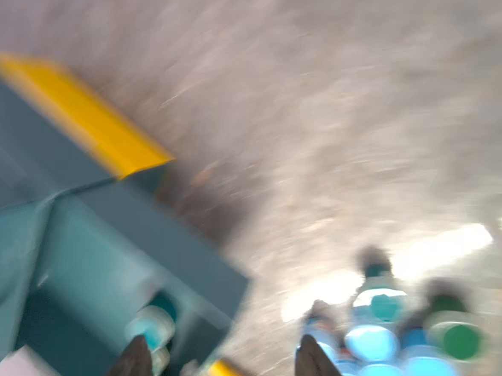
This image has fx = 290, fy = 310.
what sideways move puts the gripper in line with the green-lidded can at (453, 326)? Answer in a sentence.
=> It comes to 16.9 centimetres to the right.
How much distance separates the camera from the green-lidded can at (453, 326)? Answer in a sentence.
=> That's 20.9 centimetres.
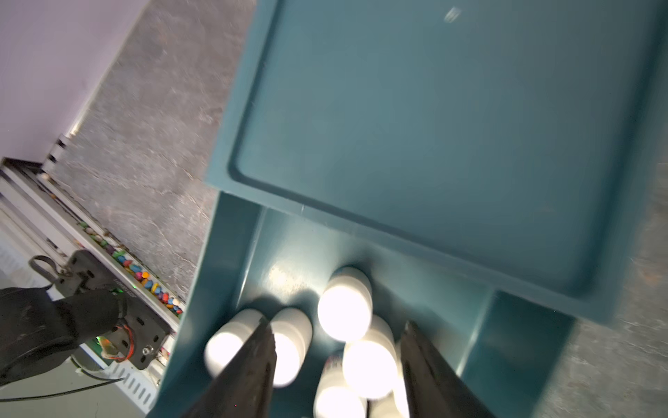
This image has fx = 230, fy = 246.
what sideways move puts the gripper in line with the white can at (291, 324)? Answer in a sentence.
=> It comes to 3.1 centimetres to the left.
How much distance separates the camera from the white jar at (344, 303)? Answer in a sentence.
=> That's 14.3 centimetres.
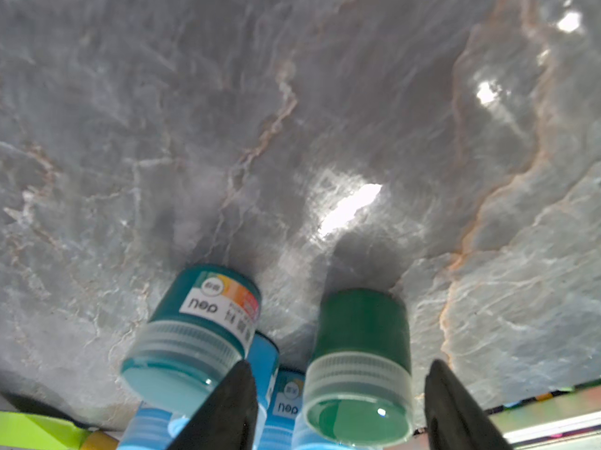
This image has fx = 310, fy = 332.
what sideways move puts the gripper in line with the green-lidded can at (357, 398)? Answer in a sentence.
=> It comes to 0.5 centimetres to the right.
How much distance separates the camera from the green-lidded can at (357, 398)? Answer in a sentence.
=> That's 8.4 centimetres.
